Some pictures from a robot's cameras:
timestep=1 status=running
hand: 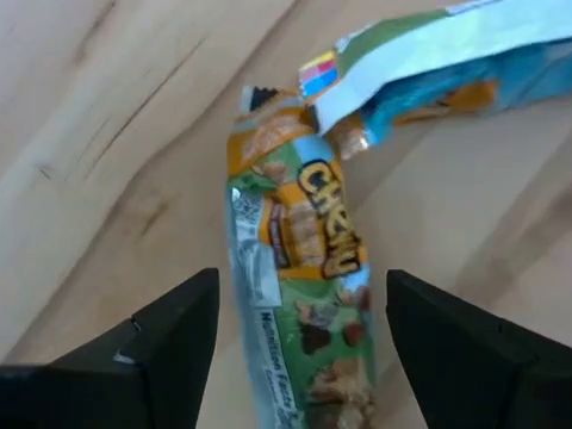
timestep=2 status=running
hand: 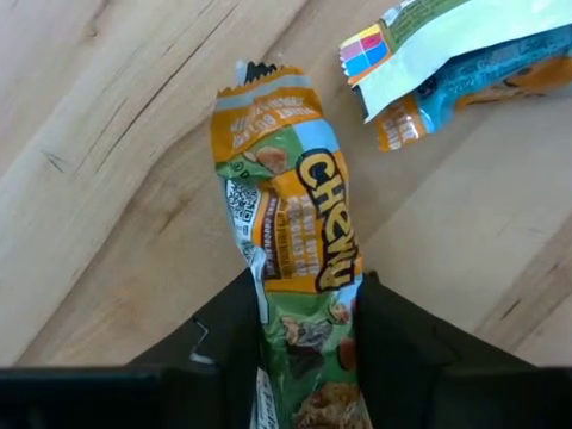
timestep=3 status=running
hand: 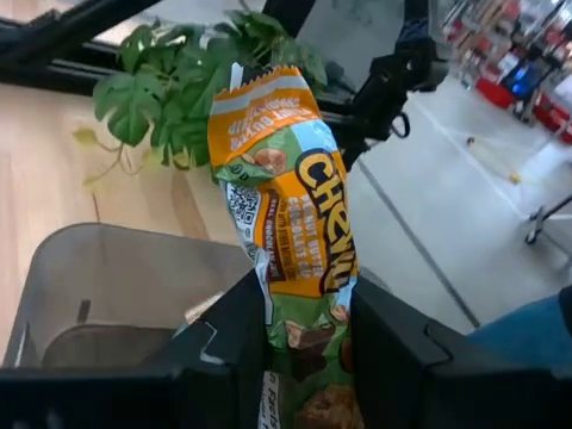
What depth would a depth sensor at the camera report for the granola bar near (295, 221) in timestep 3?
approx. 8.0 centimetres

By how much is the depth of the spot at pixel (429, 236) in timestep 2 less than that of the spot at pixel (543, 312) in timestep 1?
2.3 centimetres

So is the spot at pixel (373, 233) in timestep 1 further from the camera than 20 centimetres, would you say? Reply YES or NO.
NO

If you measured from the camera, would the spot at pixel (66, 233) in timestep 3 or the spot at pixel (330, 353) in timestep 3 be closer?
the spot at pixel (330, 353) in timestep 3

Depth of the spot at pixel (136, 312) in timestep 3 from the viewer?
approx. 22.3 centimetres

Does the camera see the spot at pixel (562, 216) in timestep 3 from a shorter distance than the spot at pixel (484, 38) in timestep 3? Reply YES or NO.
YES

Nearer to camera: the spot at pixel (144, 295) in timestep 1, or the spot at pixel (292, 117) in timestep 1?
the spot at pixel (292, 117) in timestep 1

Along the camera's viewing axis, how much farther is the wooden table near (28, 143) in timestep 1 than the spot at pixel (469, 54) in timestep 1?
approx. 2.5 centimetres

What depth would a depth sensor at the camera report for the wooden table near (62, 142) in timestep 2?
approx. 9.8 centimetres

